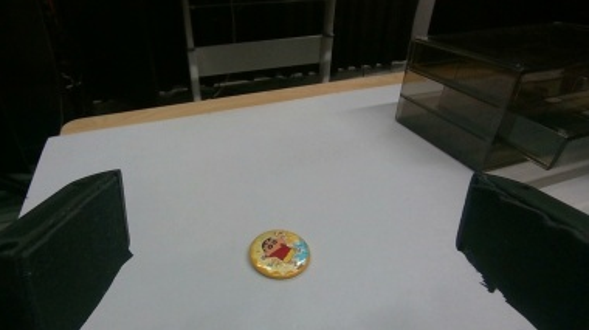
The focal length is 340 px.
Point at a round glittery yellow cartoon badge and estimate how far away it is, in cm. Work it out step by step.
Location: (279, 253)
Edge pixels: (250, 254), (309, 254)
Span in the image = 309 - 250 = 59 px
Real span ≈ 4.2 cm
Depth = focal length × real span / span in the image = 340 × 4.2 / 59 = 24.2 cm
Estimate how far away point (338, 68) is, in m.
2.511
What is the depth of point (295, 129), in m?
0.420
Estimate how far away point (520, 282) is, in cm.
7.0
